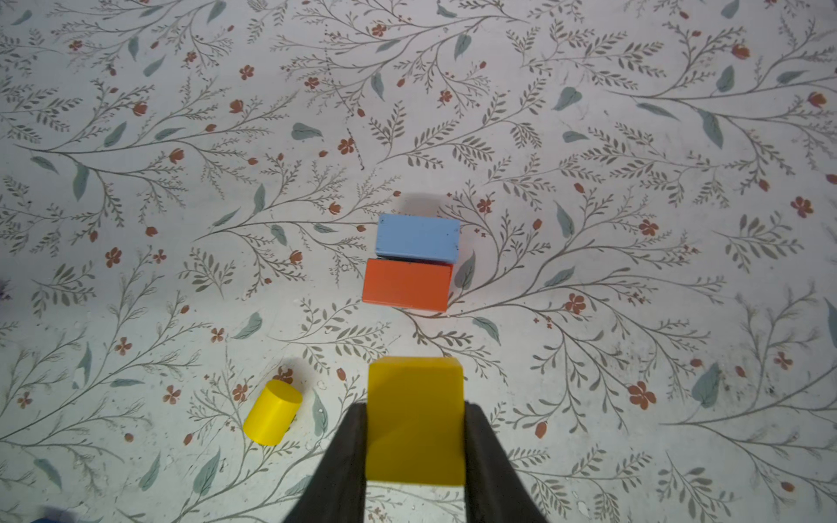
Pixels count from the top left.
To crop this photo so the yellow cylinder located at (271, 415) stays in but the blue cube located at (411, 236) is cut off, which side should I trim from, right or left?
Right.
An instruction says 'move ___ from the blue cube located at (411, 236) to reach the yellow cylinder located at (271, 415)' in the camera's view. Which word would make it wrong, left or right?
Right.
